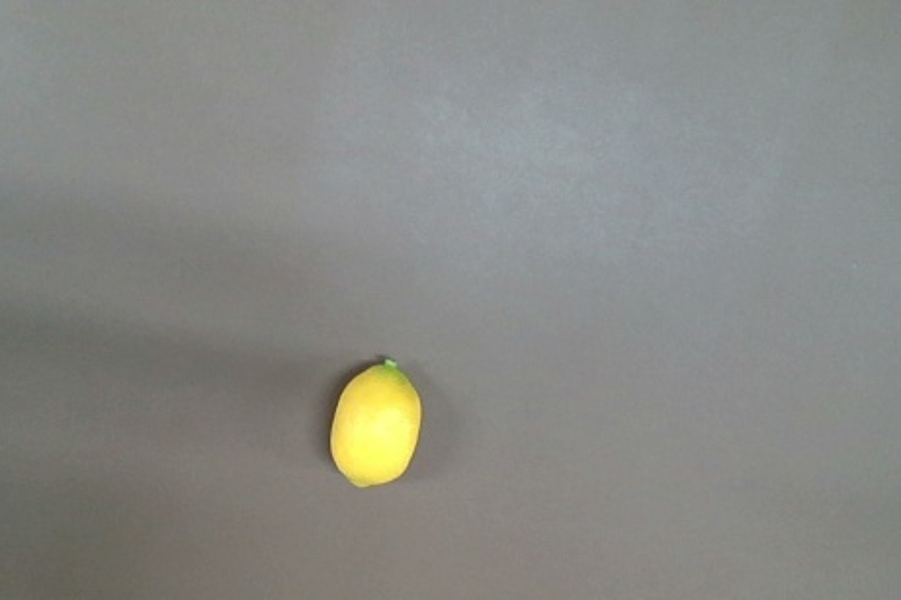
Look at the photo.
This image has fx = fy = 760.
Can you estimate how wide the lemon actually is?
6.0 cm.
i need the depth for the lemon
51.7 cm.
